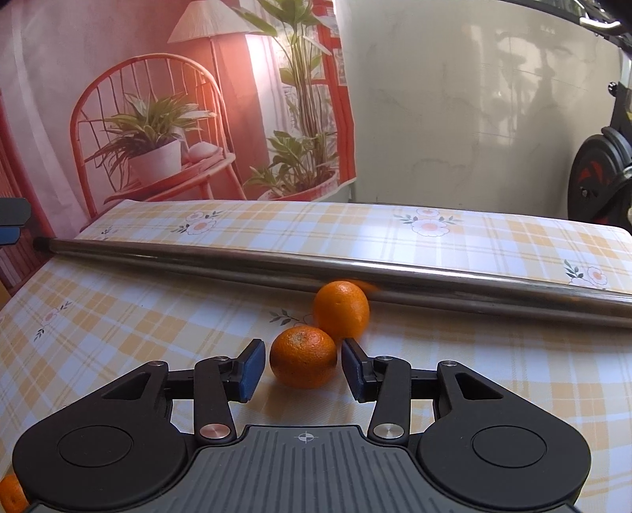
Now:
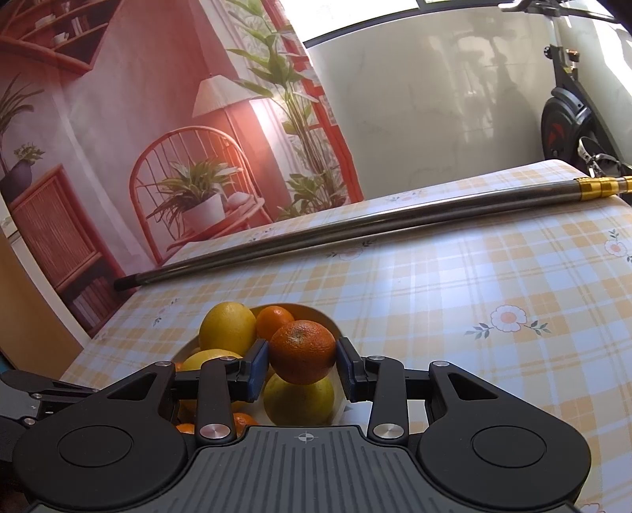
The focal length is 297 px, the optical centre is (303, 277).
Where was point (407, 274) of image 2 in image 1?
hidden
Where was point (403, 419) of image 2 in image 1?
on the gripper
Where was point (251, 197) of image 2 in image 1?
[220, 150]
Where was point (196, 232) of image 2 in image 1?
[143, 185]
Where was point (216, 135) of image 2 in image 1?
[192, 68]
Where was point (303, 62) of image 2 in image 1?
[325, 7]
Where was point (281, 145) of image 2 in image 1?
[272, 94]
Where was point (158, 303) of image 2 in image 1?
[52, 297]
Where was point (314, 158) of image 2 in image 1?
[309, 118]
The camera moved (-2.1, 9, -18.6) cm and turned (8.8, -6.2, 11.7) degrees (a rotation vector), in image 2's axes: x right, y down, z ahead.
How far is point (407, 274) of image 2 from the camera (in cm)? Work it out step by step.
Same point in image 1: hidden, so can't triangulate
Depth by eye ≈ 29.2 cm
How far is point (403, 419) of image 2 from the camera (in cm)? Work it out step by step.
Same point in image 1: it moves with the camera, so can't triangulate
Depth by eye ≈ 6.2 cm
